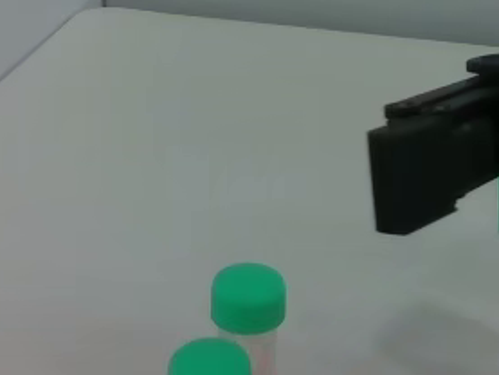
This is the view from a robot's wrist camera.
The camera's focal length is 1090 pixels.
1. Give me the width of the green cap at (247, 291), please. Tell me briefly.
2.0 cm or so.
2. What distance separates the green cap at (247, 291) from the camera? Tell me briefly.
It's 30.0 cm away.
